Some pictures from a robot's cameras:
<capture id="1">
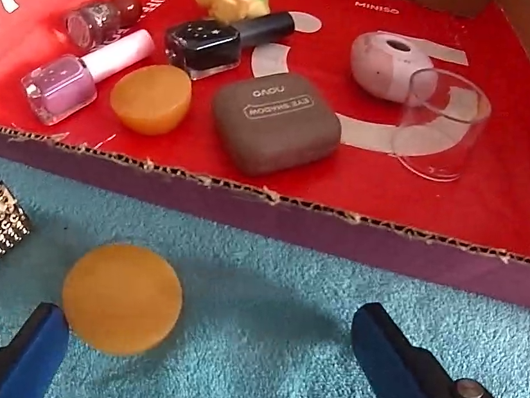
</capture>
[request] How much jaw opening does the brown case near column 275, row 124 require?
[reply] 1.9 inches
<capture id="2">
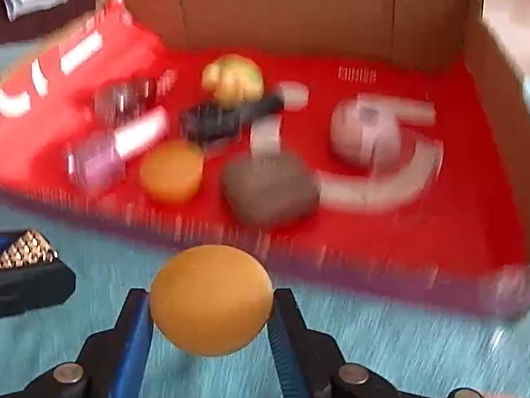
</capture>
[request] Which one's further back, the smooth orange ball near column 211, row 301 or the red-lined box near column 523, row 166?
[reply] the red-lined box
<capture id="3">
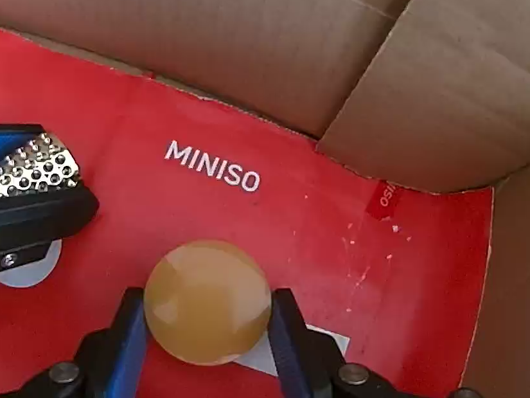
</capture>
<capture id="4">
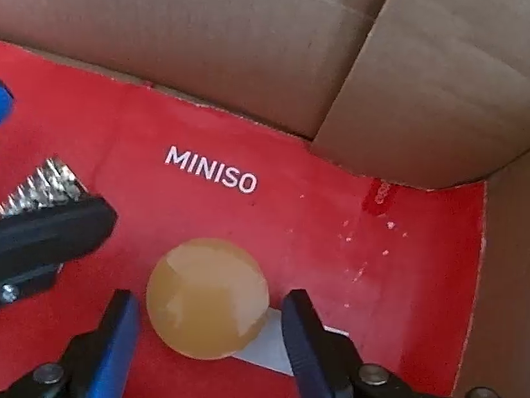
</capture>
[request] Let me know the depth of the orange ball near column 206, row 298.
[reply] 4.4 inches
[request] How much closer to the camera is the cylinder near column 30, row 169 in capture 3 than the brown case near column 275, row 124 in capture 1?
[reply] 1.5 inches
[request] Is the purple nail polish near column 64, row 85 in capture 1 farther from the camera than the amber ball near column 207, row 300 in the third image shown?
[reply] yes
